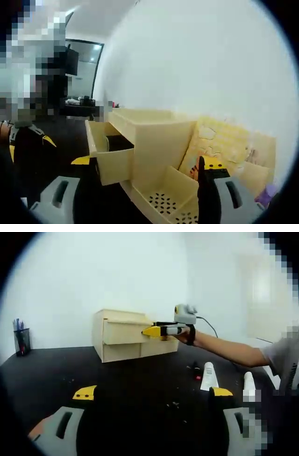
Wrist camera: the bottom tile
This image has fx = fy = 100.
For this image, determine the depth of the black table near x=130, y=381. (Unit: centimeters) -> 18.6cm
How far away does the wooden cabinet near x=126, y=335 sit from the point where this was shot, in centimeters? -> 24.3cm
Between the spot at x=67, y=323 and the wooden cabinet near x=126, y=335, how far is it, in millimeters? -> 309mm
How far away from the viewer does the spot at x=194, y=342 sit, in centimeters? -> 31.9cm
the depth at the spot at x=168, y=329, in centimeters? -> 26.4cm
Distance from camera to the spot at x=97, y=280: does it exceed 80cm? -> no
